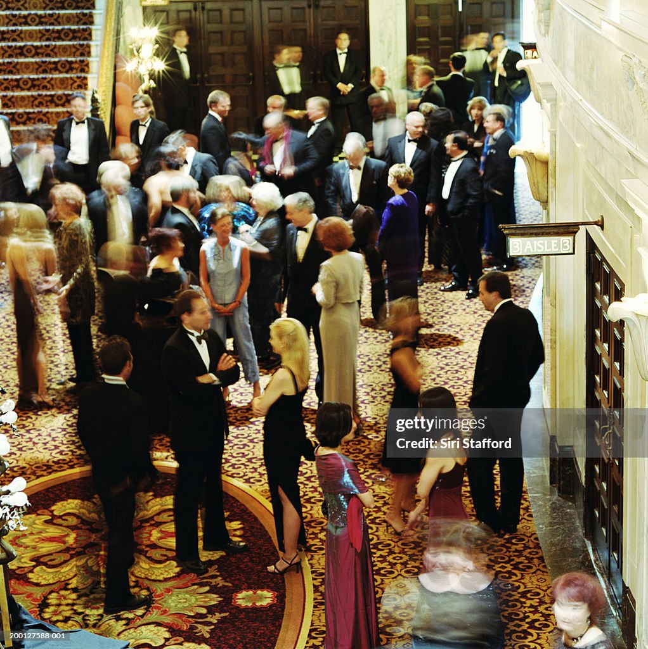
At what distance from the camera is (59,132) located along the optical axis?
12.9 m

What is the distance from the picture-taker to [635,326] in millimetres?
4422

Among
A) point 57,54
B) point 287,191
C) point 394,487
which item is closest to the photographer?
point 394,487

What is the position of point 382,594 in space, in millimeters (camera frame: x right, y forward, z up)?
(346, 6676, -1591)

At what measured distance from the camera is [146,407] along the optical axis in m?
6.51

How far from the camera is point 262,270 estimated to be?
9.55 metres

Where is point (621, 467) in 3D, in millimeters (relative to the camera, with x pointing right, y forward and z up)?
(1618, 6168, -779)

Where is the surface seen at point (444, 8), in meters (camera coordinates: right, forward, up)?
(1.99, 18.73, 5.23)

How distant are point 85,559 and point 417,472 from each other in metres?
2.20

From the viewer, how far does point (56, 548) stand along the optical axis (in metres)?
7.41

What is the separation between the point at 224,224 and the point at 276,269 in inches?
37.1

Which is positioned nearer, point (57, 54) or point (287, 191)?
point (287, 191)

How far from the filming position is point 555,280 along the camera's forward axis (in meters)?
8.36

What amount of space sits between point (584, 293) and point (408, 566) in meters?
2.08

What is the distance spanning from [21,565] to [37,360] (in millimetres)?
2711

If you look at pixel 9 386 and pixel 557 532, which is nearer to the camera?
pixel 557 532

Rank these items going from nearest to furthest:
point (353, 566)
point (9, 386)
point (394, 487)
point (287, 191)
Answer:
point (353, 566) → point (394, 487) → point (9, 386) → point (287, 191)

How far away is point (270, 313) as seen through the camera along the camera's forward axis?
32.5 ft

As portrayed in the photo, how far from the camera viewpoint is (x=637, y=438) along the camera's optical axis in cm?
541

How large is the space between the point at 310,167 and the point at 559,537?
581cm

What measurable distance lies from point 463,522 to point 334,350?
257 cm

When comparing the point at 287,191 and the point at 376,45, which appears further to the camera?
the point at 376,45

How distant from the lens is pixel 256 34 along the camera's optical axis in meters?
19.1
